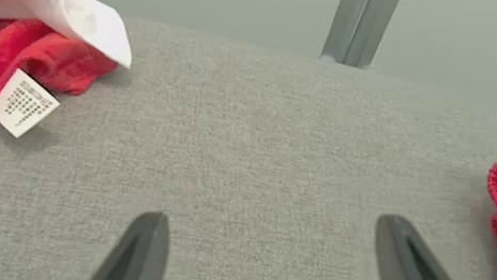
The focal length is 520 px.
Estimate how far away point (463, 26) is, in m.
0.718
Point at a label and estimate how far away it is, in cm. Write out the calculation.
Pixel: (25, 103)
Endpoints: (3, 124), (40, 85)
Size in the image = sqrt((40 - 3)**2 + (124 - 85)**2) = 54 px
Real size ~ 2.5 cm
Depth = focal length * real size / size in the image = 520 * 2.5 / 54 = 24.1 cm
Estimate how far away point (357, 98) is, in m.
0.387
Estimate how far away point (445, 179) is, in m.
0.324
